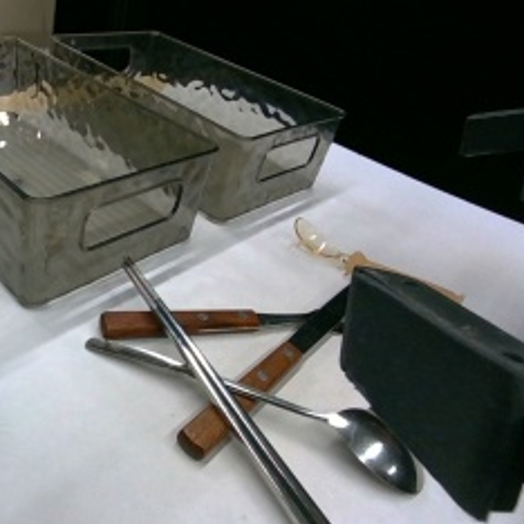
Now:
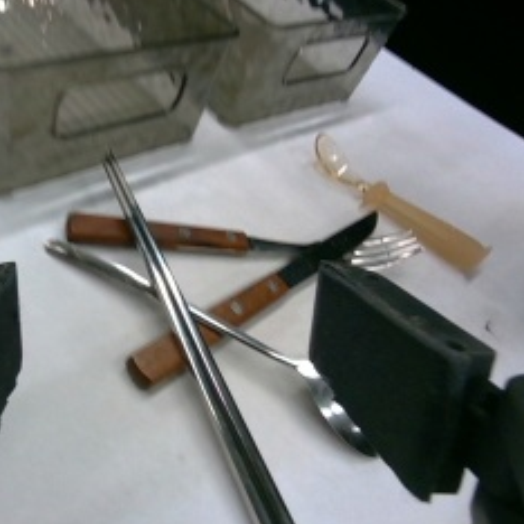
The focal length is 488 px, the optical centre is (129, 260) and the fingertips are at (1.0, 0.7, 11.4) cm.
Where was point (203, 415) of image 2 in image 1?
[255, 474]
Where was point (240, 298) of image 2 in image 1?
[263, 367]
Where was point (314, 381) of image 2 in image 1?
[346, 430]
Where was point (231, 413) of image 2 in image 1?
[278, 466]
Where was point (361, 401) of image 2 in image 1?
[405, 415]
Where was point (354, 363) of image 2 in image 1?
[396, 373]
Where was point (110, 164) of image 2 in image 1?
[130, 267]
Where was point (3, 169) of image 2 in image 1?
[40, 282]
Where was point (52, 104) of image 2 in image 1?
[81, 223]
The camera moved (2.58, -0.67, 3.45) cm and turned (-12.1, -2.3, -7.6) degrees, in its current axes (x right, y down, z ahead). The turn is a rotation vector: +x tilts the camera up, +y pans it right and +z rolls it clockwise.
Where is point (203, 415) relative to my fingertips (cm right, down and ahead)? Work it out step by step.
In image 1: (255, 474)
Lens distortion: small
Without the rotation = (255, 474) rotated by (12.1, 2.3, 7.6) degrees = (245, 376)
Shift in x = 245 - 203 = 42 px
Pixels from centre = 245 - 129 = 116 px
Depth = (focal length × move right - pixels from centre × move ahead) / shift = (488 × 2.58 - 116 × 3.45) / 42 = (1259.04 - 400.2) / 42 = 858.84 / 42 = 20.4 cm
Right of the camera = (x - centre x) × depth / focal length = (203 - 129) × 20.4 / 488 = 3.1 cm
Down from the camera = (y - centre y) × depth / focal length = (415 - 260) × 20.4 / 488 = 6.5 cm
Offset = (right, down, depth) - fingertips = (3.1, 6.5, 20.4) - (1.0, 0.7, 11.4) = (2.1, 5.8, 9.0) cm
Is that point where the fingertips would close? no
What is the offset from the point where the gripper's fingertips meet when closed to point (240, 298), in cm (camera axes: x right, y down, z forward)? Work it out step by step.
In image 1: (263, 367)
Lens distortion: small
Without the rotation = (263, 367) rotated by (12.1, 2.3, 7.6) degrees = (272, 281)
Shift in x = 272 - 240 = 32 px
Pixels from centre = 272 - 129 = 143 px
Depth = (focal length × move right - pixels from centre × move ahead) / shift = (488 × 2.58 - 143 × 3.45) / 32 = (1259.04 - 493.35) / 32 = 765.69 / 32 = 23.9 cm
Right of the camera = (x - centre x) × depth / focal length = (240 - 129) × 23.9 / 488 = 5.4 cm
Down from the camera = (y - centre y) × depth / focal length = (298 - 260) × 23.9 / 488 = 1.9 cm
Offset = (right, down, depth) - fingertips = (5.4, 1.9, 23.9) - (1.0, 0.7, 11.4) = (4.4, 1.2, 12.5) cm
Is that point where the fingertips would close? no
